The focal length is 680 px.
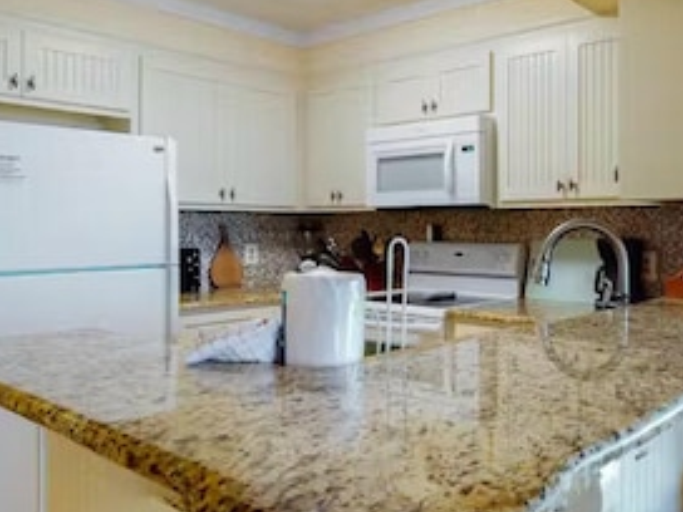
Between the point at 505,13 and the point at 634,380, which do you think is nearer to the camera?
the point at 634,380

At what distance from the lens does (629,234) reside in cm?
283

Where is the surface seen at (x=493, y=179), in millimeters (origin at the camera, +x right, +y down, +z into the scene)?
(723, -357, 3112)

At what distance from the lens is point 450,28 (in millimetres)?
3292

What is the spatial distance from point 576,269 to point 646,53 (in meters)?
1.06

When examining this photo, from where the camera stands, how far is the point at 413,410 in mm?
716

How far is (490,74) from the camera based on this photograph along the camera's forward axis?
3.11 m

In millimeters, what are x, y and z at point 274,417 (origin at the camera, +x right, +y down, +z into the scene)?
(-60, 162, 701)

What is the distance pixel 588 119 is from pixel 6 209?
7.26 ft

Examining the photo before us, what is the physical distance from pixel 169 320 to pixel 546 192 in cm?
169

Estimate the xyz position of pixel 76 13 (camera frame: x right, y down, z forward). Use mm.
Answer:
(-1121, -1064, 3284)

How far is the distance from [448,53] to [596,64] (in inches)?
31.4

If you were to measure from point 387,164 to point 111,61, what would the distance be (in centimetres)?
134

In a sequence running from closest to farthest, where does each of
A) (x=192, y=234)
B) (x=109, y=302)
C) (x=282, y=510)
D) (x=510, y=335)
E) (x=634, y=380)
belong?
(x=282, y=510) < (x=634, y=380) < (x=510, y=335) < (x=109, y=302) < (x=192, y=234)

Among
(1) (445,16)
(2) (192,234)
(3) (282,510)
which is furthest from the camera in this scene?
(2) (192,234)

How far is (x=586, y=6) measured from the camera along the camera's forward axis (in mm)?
2574

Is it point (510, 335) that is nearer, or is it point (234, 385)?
point (234, 385)

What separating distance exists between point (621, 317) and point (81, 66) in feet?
8.98

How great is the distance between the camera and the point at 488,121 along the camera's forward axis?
3096mm

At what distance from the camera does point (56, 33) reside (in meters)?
3.23

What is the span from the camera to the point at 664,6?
82.6 inches

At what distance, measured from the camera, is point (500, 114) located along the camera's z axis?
3077 mm

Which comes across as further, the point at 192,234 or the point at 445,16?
the point at 192,234
